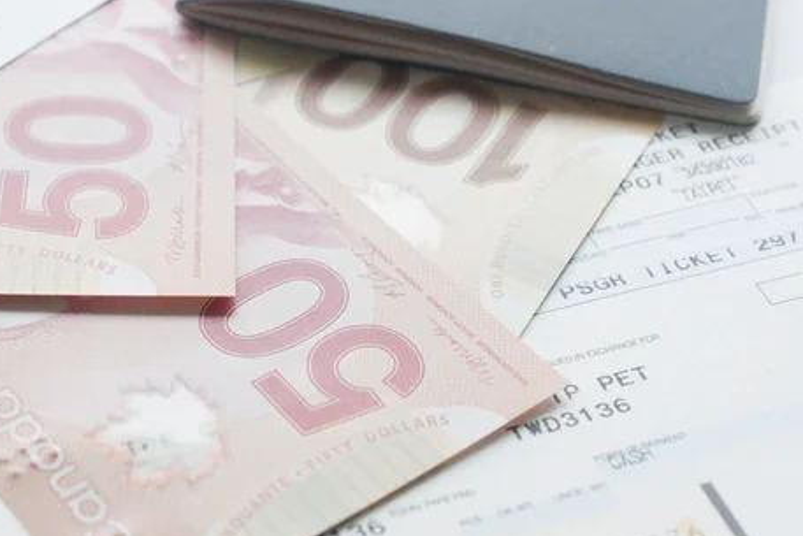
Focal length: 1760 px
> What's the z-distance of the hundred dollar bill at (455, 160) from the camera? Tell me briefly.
Close to 10.9 in.
